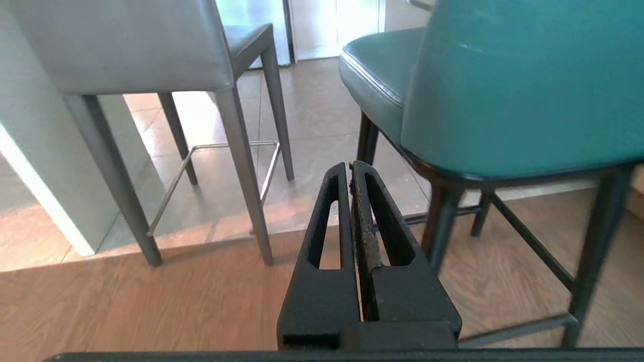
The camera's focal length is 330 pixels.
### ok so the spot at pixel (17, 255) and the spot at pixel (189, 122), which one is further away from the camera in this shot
spot at pixel (189, 122)

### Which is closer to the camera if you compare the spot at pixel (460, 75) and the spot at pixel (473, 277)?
spot at pixel (460, 75)

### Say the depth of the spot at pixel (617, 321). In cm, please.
74.0

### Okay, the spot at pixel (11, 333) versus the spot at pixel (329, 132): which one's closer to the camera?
spot at pixel (11, 333)

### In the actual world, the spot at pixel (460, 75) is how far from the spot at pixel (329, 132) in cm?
131.2

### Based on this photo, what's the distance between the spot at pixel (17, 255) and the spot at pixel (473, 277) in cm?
142.1

